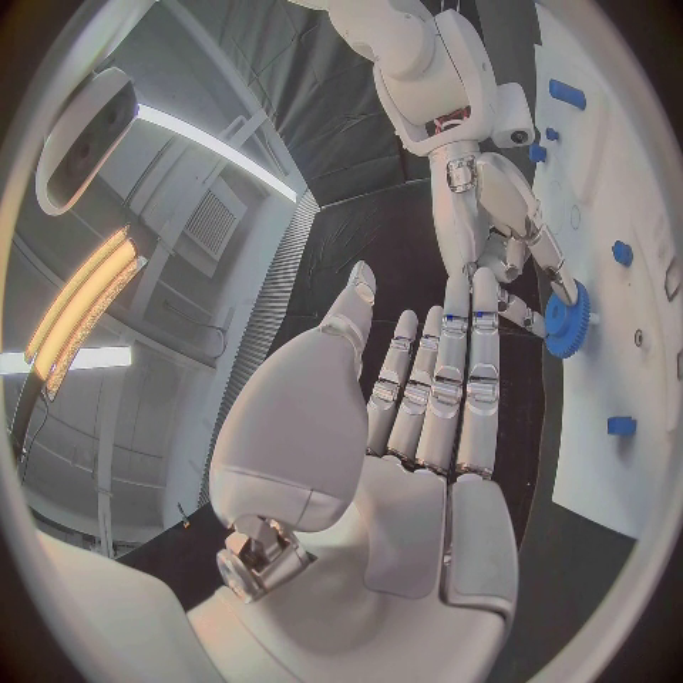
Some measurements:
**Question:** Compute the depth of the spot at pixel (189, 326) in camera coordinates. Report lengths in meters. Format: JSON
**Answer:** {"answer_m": 1.52}

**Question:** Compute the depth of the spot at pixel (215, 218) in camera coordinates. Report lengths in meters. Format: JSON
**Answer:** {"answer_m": 1.68}

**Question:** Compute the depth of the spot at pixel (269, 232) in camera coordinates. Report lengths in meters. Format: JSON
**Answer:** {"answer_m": 1.86}

